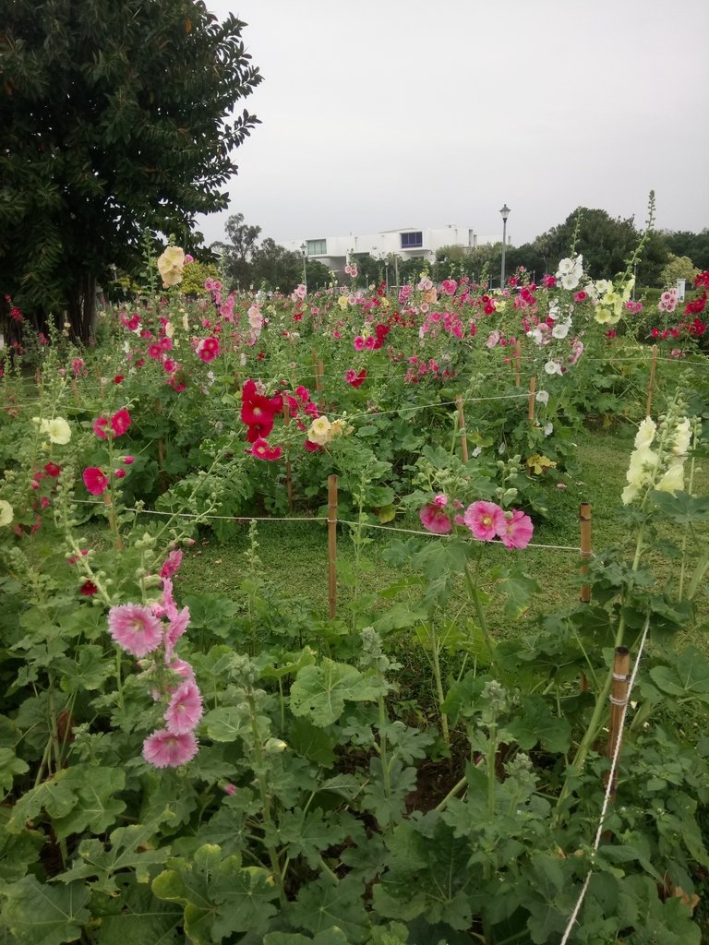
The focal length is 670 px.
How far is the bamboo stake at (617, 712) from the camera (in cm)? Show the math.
Edge pixels: (625, 646), (610, 763)
True span ≈ 26.6 cm
Span in pixels = √((625 − 610)² + (763 − 646)²) = 118 px
Distance = focal length × true span ÷ span in pixels = 670 × 26.6 ÷ 118 = 151.0 cm
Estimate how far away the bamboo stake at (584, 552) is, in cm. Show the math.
Edge pixels: (586, 502), (585, 602)
True span ≈ 32.7 cm
Span in pixels = √((586 − 585)² + (602 − 502)²) = 100 px
Distance = focal length × true span ÷ span in pixels = 670 × 32.7 ÷ 100 = 219.1 cm
